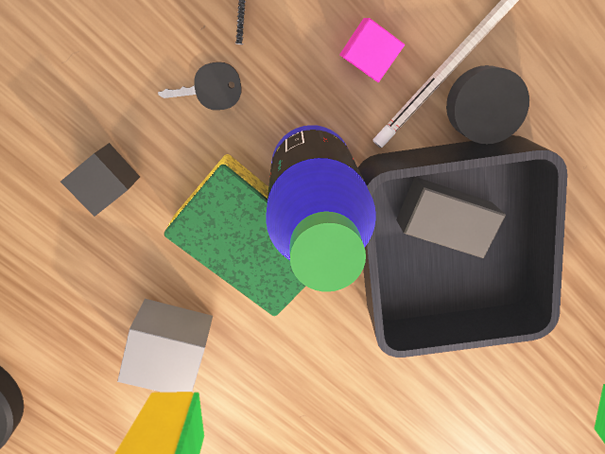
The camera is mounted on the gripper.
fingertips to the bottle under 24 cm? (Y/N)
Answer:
Y
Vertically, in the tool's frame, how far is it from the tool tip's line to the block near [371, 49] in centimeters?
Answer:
6.3 up
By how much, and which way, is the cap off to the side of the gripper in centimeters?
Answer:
8.9 right
